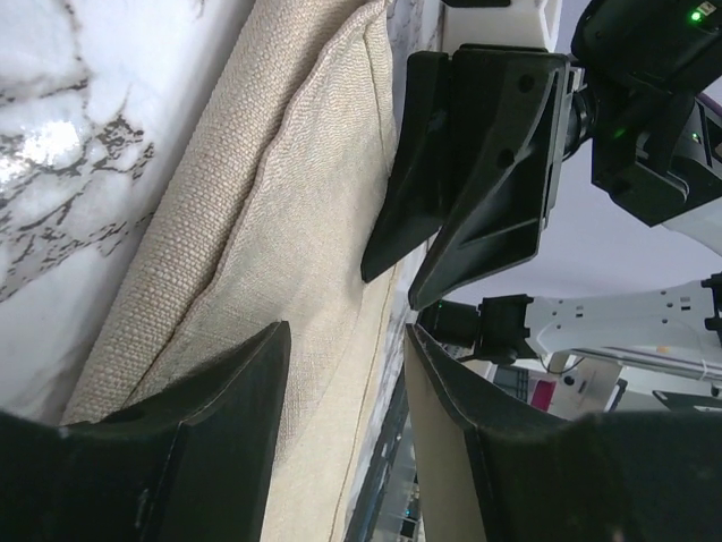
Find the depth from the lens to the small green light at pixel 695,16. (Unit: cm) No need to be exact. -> About 21 cm.
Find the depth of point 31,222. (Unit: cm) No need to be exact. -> About 7 cm.
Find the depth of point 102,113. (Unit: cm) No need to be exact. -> About 7 cm.
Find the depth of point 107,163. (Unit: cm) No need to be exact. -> About 8 cm.
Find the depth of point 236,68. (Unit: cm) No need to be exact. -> About 10 cm.
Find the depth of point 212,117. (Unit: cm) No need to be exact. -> About 10 cm.
